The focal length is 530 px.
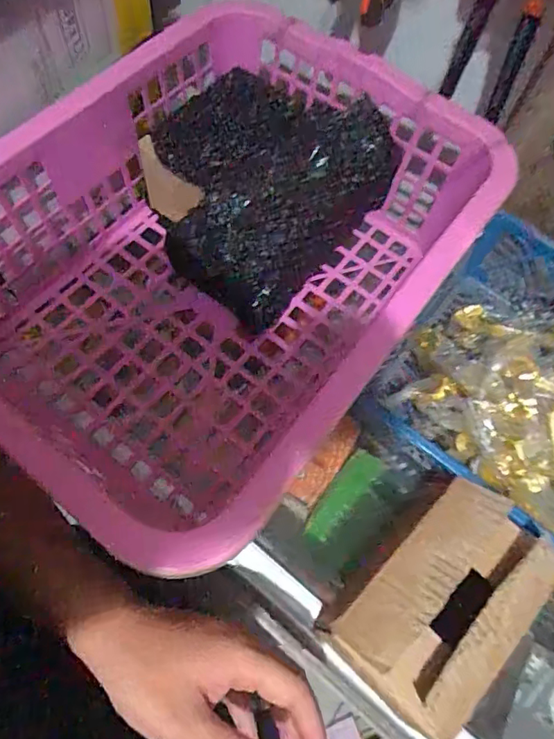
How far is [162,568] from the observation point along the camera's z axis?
0.278 m

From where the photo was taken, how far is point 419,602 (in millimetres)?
312

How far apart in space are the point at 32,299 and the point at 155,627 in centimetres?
30.4

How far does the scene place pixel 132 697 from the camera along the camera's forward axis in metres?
0.277

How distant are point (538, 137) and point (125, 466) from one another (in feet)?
1.839

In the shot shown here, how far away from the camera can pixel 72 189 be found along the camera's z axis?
1.473ft

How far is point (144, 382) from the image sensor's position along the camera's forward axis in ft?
1.507

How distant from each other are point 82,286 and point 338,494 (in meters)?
0.346

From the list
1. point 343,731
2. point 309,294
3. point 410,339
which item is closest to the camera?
point 410,339

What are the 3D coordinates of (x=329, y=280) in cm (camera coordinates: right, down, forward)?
(5.0, -8.6, 50.2)

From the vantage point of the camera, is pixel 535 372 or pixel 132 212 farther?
pixel 132 212

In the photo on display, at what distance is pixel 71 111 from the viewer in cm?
40.3

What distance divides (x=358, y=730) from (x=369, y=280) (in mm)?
1105

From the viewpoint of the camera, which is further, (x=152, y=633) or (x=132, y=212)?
(x=132, y=212)

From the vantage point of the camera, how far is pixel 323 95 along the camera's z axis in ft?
1.538

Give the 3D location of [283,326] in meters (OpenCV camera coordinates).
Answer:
(0.006, -0.041, 0.483)

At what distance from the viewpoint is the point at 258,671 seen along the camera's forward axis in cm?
28.8

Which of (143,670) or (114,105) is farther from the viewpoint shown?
(114,105)

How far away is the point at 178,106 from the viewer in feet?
1.545

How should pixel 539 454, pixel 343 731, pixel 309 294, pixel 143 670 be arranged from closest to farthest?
pixel 143 670 < pixel 539 454 < pixel 309 294 < pixel 343 731

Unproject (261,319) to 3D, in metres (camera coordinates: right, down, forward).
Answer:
(-0.015, -0.047, 0.481)

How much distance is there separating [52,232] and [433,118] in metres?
0.341

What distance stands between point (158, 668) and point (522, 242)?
42.5 cm
